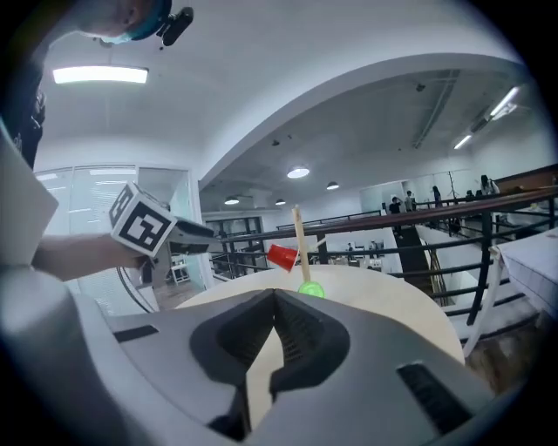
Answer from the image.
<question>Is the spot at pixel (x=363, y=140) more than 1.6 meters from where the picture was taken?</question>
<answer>yes</answer>
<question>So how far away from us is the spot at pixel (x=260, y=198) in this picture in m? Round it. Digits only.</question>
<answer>5.2</answer>
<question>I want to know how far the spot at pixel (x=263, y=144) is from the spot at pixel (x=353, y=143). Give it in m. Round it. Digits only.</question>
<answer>2.9</answer>
